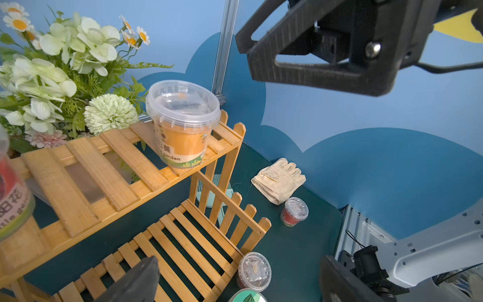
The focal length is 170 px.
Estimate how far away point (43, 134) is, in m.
0.24
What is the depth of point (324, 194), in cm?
67.7
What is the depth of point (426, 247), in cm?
29.4
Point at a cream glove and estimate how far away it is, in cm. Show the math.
Position in the image: (279, 178)
Edge pixels: (267, 167), (292, 193)
Size in pixels = √((292 − 267)² + (193 − 167)²) = 36 px
Physical size ≈ 12.4 cm
Depth = focal length × physical size / size in pixels = 170 × 12.4 / 36 = 58.6 cm
